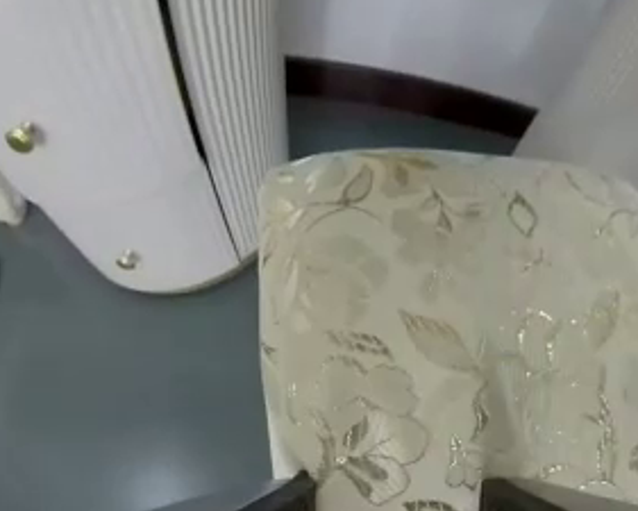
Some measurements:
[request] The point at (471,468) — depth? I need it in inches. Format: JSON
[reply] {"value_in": 3.2}
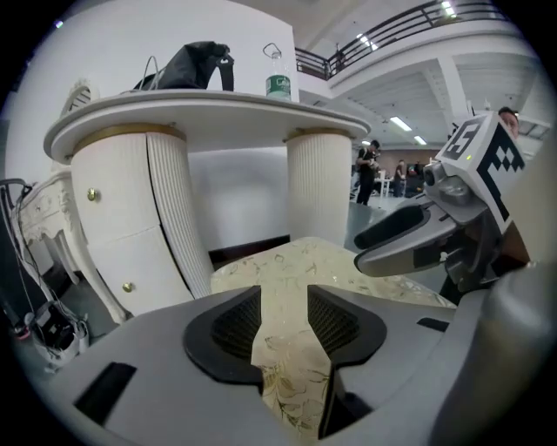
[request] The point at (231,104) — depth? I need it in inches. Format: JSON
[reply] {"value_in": 8.7}
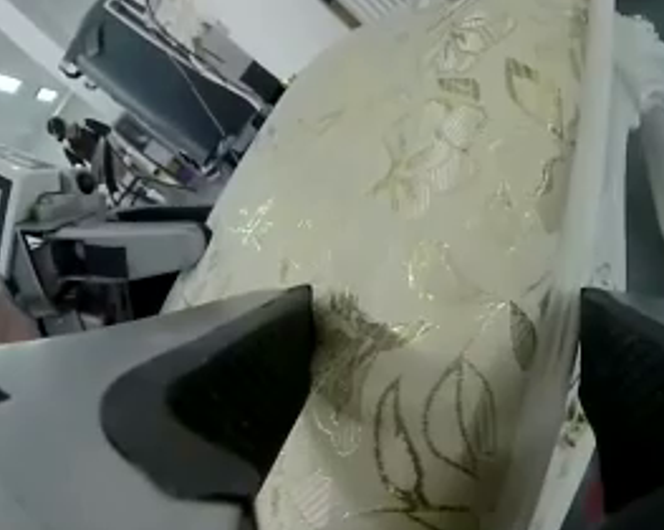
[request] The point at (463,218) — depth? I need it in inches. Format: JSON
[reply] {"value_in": 3.6}
